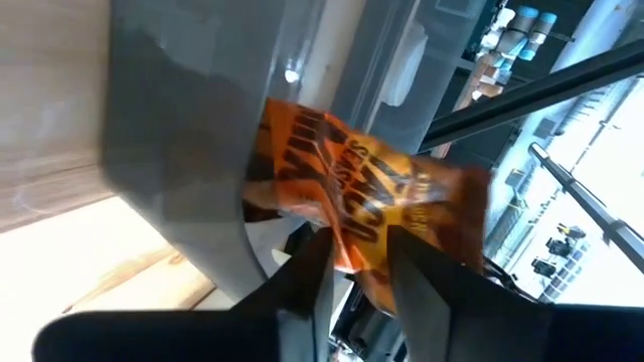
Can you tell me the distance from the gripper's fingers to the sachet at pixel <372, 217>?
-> 12 mm
